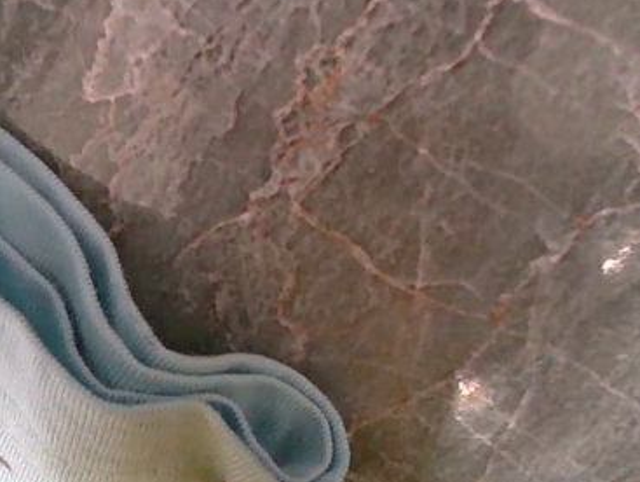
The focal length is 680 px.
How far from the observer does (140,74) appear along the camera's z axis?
7.1cm

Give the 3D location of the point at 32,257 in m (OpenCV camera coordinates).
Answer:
(-0.034, 0.002, 0.077)

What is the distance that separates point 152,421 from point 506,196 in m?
0.047

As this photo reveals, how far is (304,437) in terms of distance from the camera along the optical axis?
3.25 inches

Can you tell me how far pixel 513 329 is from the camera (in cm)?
7.9

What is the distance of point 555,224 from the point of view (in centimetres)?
7.4

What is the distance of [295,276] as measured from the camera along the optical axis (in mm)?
78

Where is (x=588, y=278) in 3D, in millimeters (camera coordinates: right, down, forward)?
(29, 4, 76)

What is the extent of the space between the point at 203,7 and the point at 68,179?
25 mm

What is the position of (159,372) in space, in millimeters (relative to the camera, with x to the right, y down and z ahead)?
(-19, 16, 80)

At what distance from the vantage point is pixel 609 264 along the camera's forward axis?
7.5cm

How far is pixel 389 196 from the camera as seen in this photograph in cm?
7.4

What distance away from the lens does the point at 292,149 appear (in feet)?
0.239

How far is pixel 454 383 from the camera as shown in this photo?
8.2 centimetres

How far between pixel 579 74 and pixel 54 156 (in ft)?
0.182

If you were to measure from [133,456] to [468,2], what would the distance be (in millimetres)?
62

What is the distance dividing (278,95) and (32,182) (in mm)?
30

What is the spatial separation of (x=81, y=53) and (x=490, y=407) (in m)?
0.062
